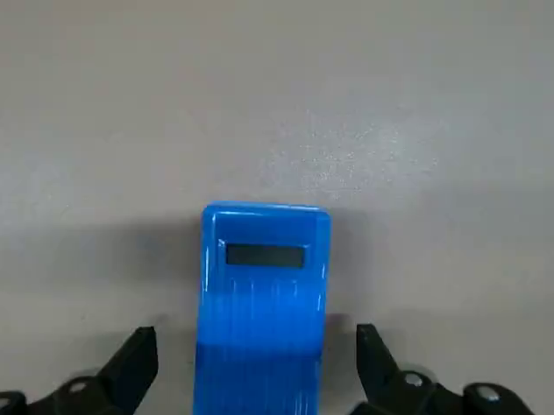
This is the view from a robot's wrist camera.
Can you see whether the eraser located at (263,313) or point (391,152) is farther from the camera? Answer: point (391,152)
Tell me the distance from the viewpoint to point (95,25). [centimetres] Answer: about 16.6 cm
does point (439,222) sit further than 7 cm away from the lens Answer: yes
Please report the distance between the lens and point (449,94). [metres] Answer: about 0.161 m
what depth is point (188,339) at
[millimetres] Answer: about 167 mm
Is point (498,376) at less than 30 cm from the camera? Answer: yes
